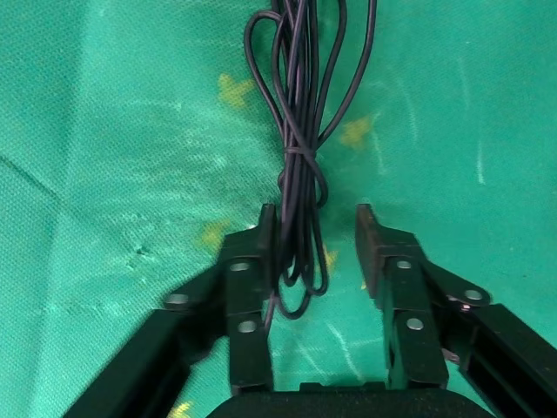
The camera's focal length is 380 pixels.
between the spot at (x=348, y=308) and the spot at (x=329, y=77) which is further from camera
The spot at (x=348, y=308)
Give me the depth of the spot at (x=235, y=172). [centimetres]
Approximately 15.9 centimeters
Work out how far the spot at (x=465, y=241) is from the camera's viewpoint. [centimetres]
Approximately 19.1 centimeters
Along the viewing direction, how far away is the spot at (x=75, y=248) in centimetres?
Approximately 15.3 centimeters
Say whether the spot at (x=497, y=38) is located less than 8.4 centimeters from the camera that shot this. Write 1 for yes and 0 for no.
0
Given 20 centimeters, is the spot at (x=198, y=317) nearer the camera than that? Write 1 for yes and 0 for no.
1
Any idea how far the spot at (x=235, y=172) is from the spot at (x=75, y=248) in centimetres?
Approximately 7.0 centimeters
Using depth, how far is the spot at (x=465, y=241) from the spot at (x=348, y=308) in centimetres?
Approximately 7.0 centimeters
